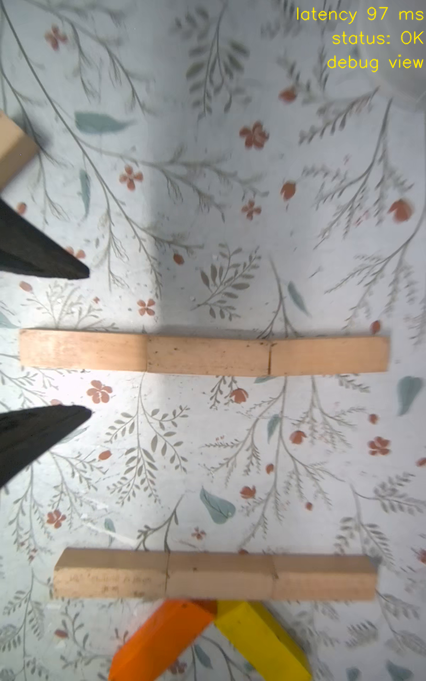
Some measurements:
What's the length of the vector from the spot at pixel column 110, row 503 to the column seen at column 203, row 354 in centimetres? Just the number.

13.3

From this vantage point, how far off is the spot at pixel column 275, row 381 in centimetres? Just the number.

17.2

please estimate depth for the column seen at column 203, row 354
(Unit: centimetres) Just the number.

15.4

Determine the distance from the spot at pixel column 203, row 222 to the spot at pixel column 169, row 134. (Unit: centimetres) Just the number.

5.6

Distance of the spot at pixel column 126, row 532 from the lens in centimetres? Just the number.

18.1

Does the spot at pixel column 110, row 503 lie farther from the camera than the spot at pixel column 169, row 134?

Yes

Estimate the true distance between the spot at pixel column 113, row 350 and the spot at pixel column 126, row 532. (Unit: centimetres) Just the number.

14.2

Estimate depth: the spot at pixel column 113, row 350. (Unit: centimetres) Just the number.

15.3

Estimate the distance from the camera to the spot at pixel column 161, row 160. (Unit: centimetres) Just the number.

15.2

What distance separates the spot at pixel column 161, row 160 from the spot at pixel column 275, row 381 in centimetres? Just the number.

16.2

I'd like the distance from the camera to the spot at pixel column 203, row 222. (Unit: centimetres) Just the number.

15.7

